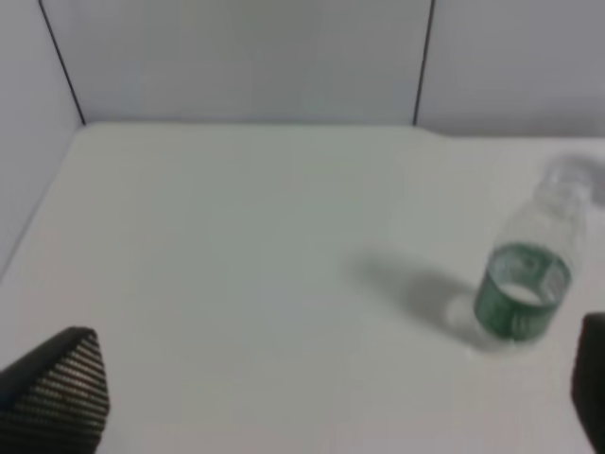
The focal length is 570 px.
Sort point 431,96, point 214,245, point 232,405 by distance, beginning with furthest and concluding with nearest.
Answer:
1. point 431,96
2. point 214,245
3. point 232,405

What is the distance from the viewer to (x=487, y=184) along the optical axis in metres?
0.689

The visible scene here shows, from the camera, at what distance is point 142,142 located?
0.761 m

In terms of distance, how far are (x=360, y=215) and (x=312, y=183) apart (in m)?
0.082

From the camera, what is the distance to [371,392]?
454 millimetres

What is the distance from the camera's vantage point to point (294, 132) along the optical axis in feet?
2.570

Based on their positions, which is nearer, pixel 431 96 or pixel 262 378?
pixel 262 378

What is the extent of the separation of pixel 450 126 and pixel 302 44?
0.745 feet

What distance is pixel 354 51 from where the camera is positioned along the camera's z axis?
702 mm

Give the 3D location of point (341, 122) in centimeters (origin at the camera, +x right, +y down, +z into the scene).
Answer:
(4.6, -14.5, 77.0)

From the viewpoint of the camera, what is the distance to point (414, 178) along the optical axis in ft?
2.296

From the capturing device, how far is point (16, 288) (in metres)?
0.541

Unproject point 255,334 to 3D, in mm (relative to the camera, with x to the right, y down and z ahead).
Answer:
(-45, 90, 498)

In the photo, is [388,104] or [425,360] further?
[388,104]

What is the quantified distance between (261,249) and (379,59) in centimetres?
29.2

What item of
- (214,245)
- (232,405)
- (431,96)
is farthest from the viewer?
(431,96)

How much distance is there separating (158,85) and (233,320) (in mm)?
383

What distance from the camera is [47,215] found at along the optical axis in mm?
634

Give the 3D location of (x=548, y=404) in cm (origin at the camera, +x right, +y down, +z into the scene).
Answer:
(18.7, 13.5, 45.0)

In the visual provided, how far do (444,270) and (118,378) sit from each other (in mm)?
314

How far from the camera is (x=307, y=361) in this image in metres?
0.475

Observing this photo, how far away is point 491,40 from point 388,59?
121 millimetres
